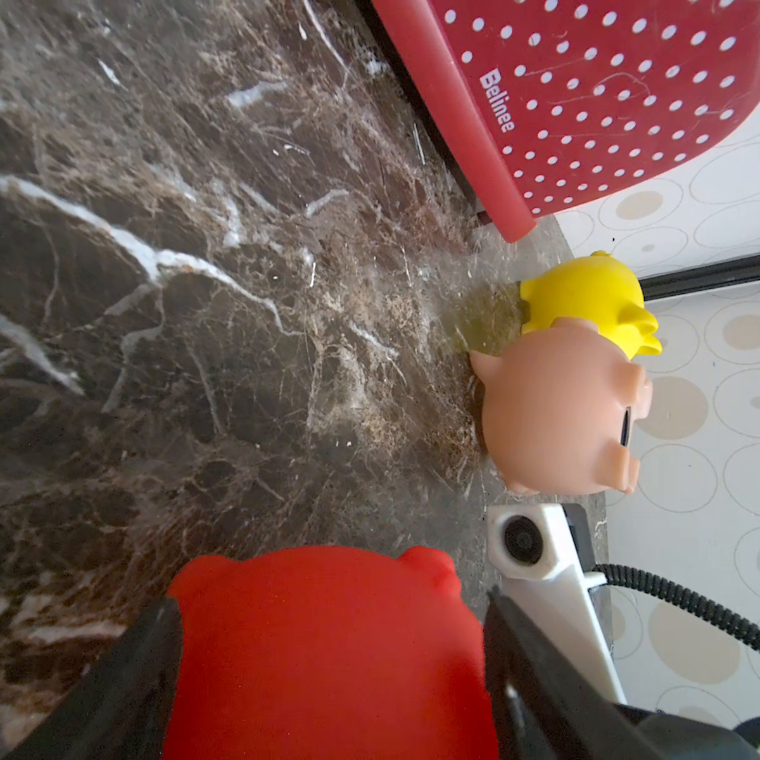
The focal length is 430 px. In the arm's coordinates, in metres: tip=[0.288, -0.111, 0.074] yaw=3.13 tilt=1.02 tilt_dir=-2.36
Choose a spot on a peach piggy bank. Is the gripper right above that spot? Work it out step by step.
Peach piggy bank: pixel (565, 399)
Where the gripper would land: (278, 604)
Error right in the picture ≈ 0.225 m
Error up in the picture ≈ 0.070 m
Picture right, in the arm's axes = (cos(yaw), sin(yaw)) = (cos(3.13), sin(3.13)) = (-1.000, 0.012)
Picture up, in the arm's axes = (-sin(yaw), cos(yaw)) = (-0.012, -1.000)
Move = error right × picture right + error up × picture up = 0.225 × (-1.000, 0.012) + 0.070 × (-0.012, -1.000) = (-0.226, -0.067) m
Goal = tip + move = (0.288, -0.111) + (-0.226, -0.067) = (0.062, -0.178) m
Distance to move = √((-0.226)² + (-0.067)²) = 0.236 m
Lined up (within 0.02 m)? 0.236 ≥ 0.02, so no
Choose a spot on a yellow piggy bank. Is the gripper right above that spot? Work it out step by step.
Yellow piggy bank: pixel (590, 289)
Where the gripper would land: (278, 604)
Error right in the picture ≈ 0.374 m
Error up in the picture ≈ 0.184 m
Picture right, in the arm's axes = (cos(yaw), sin(yaw)) = (cos(3.13), sin(3.13)) = (-1.000, 0.012)
Picture up, in the arm's axes = (-sin(yaw), cos(yaw)) = (-0.012, -1.000)
Move = error right × picture right + error up × picture up = 0.374 × (-1.000, 0.012) + 0.184 × (-0.012, -1.000) = (-0.376, -0.180) m
Goal = tip + move = (0.288, -0.111) + (-0.376, -0.180) = (-0.088, -0.291) m
Distance to move = √((-0.376)² + (-0.180)²) = 0.417 m
Lined up (within 0.02 m)? 0.417 ≥ 0.02, so no
